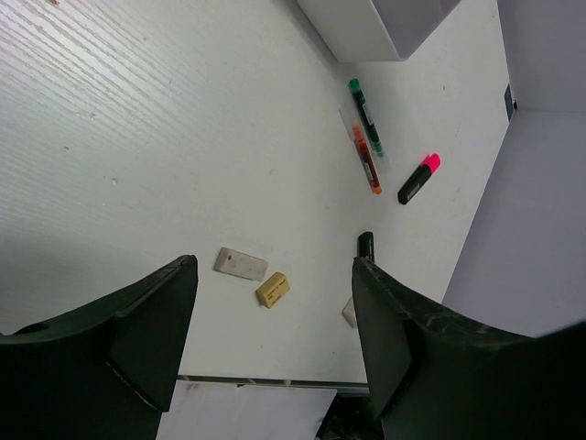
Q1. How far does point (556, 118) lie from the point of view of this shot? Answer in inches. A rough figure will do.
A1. Somewhere near 34 in.

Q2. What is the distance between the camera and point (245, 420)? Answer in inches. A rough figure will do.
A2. Approximately 16 in.

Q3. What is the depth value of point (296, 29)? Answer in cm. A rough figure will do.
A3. The camera is 32 cm from point (296, 29).

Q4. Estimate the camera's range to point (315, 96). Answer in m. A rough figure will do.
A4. Maybe 0.36 m.

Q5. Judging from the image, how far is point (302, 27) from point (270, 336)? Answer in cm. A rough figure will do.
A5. Just about 32 cm.

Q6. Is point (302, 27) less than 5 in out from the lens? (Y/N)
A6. N.

